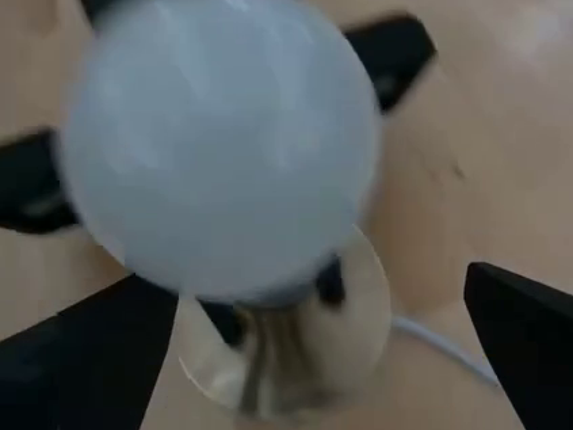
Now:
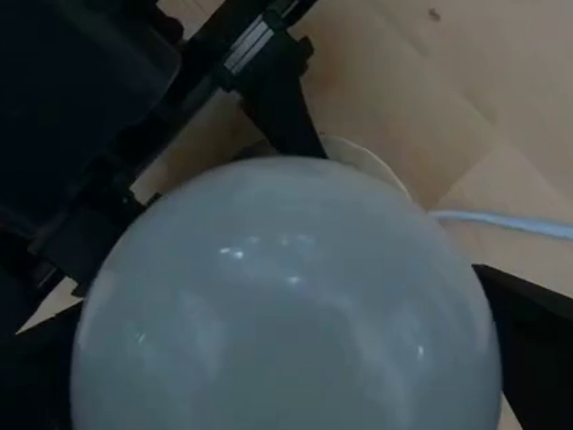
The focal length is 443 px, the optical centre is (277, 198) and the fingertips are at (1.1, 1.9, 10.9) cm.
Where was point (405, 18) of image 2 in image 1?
[433, 165]
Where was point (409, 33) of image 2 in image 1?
[435, 177]
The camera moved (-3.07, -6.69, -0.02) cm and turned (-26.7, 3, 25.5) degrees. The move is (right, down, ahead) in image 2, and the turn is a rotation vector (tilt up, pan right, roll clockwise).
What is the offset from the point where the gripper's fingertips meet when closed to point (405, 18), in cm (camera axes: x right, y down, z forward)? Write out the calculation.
Same point in image 1: (433, 165)
Lens distortion: small
With the camera's turn undone = (433, 165) rotated by (26.7, -3, -25.5) degrees = (350, -135)
Shift in y = -135 − 18 = -153 px
Pixels from centre = -135 − 198 = -333 px
Depth = (focal length × move down − pixels from centre × move ahead) ÷ shift = (443 × (-6.69) − (-333) × (-0.02)) ÷ (-153) = (-2963.67 − 6.66) ÷ (-153) = -2970.33 ÷ (-153) = 19.4 cm
Right of the camera ≈ 5.7 cm
Down from the camera ≈ -8.0 cm
From the fingertips = (right, down, depth) − fingertips = (5.7, -8.0, 19.4) − (1.1, 1.9, 10.9) = (4.6, -9.9, 8.5) cm
Would closing now pinch that exact spot? no
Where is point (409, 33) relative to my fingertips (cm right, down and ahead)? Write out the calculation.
Same point in image 1: (435, 177)
Lens distortion: small
With the camera's turn undone = (435, 177) rotated by (26.7, -3, -25.5) degrees = (357, -120)
Shift in y = -120 − 33 = -153 px
Pixels from centre = -120 − 198 = -318 px
Depth = (focal length × move down − pixels from centre × move ahead) ÷ shift = (443 × (-6.69) − (-318) × (-0.02)) ÷ (-153) = (-2963.67 − 6.36) ÷ (-153) = -2970.03 ÷ (-153) = 19.4 cm
Right of the camera = (x − centre x) × depth ÷ focal length = (409 − 277) × 19.4 ÷ 443 = 5.8 cm
Down from the camera = (y − centre y) × depth ÷ focal length = (33 − 198) × 19.4 ÷ 443 = -7.2 cm
From the fingertips = (right, down, depth) − fingertips = (5.8, -7.2, 19.4) − (1.1, 1.9, 10.9) = (4.7, -9.1, 8.5) cm
Would closing now pinch that exact spot? no
